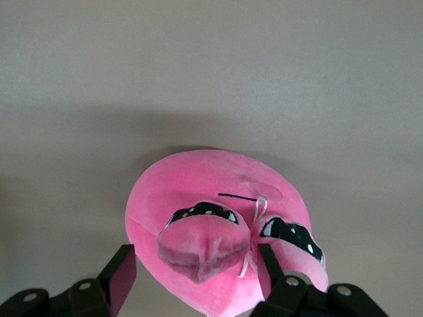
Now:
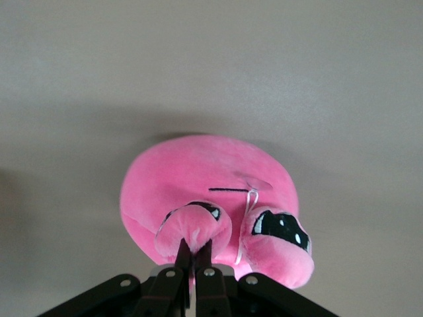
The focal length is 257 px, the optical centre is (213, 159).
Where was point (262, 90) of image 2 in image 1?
[259, 82]
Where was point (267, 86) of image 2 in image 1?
[265, 78]
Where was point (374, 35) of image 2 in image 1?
[380, 20]
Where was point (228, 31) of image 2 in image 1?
[222, 19]
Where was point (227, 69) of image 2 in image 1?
[221, 60]
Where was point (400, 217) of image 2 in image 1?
[411, 217]
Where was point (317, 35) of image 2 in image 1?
[318, 21]
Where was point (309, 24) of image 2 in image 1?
[309, 9]
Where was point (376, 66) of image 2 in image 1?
[383, 54]
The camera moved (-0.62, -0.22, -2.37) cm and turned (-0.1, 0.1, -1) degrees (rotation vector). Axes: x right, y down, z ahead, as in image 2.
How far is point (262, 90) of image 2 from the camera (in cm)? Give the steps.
Same point in image 1: (259, 82)
Lens distortion: small
Corrected for the turn = (259, 82) rotated by (0.1, -0.1, 1) degrees = (260, 82)
Disparity in y = 82 - 90 = -8 px, too small to triangulate
Depth by eye ~ 32.1 cm
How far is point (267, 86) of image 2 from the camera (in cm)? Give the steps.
Same point in image 1: (265, 78)
Lens distortion: small
Corrected for the turn = (265, 78) rotated by (0.1, -0.1, 1) degrees = (266, 78)
Disparity in y = 78 - 86 = -8 px, too small to triangulate
Depth by eye ~ 32.0 cm
